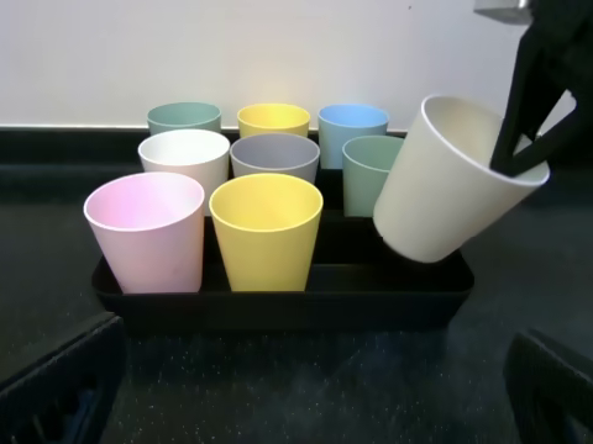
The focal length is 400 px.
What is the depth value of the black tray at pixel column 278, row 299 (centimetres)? About 25.7 centimetres.
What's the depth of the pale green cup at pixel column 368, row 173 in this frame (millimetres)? About 312 millimetres.
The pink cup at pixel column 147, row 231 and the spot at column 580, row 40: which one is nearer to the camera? The spot at column 580, row 40.
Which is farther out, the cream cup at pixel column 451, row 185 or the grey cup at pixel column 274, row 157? The grey cup.
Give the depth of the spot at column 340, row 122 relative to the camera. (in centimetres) About 43.8 centimetres.
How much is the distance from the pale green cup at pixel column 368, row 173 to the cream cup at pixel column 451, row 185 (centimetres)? About 12.0 centimetres.
